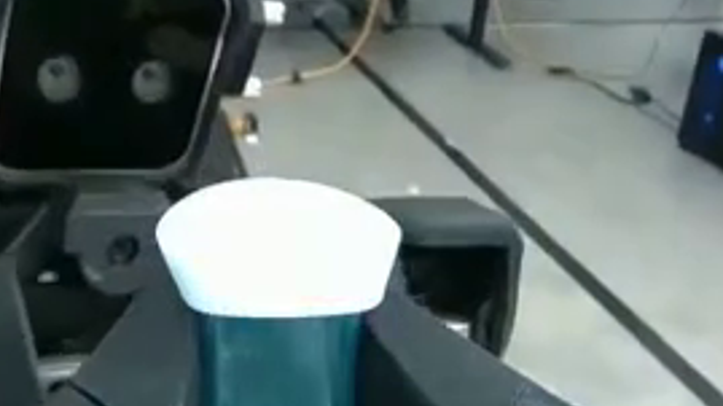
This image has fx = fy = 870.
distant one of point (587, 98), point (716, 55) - Point (587, 98)
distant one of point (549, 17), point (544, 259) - Point (549, 17)
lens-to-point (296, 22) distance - 15.5 ft
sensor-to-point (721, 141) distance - 11.6 ft
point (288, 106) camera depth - 12.5 ft
